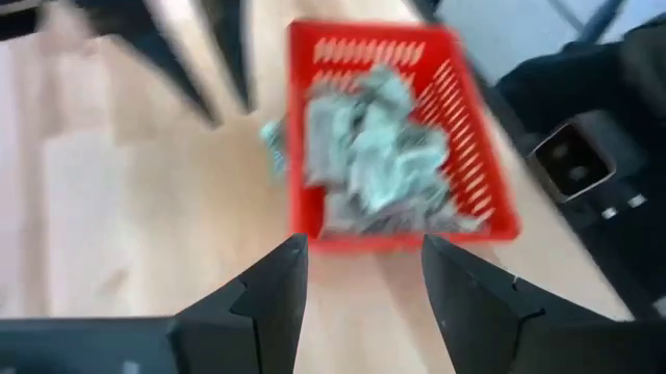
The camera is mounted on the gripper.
Question: Where along the depth axis is the surface at (131, 153), counting from the camera? No need to be exact. Tell me briefly.
Answer: 222 millimeters, roughly.

Question: How far off is the surface at (524, 34) from whoever took this picture? No need to be exact. Answer in a sentence.
Answer: The camera is 1638 millimeters from the surface at (524, 34).

Question: The surface at (310, 104) is how far from the camera? No need to be exact. Answer in a sentence.
Answer: The camera is 215 millimeters from the surface at (310, 104).

Question: Who's closer to the camera, the surface at (228, 54) or the surface at (427, 56)? Answer in a sentence.
Answer: The surface at (228, 54) is the nearer one.

